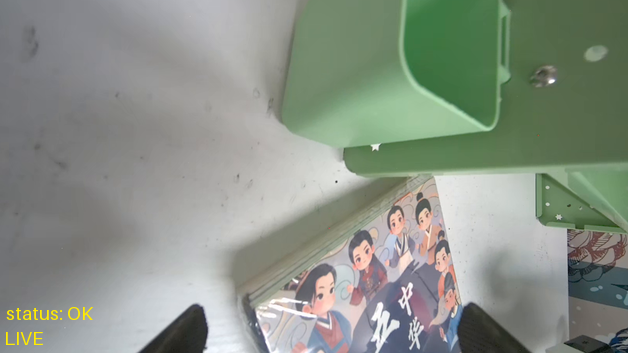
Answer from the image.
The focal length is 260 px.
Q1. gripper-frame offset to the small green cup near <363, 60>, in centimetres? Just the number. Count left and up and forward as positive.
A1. -1.3, 7.7, 3.7

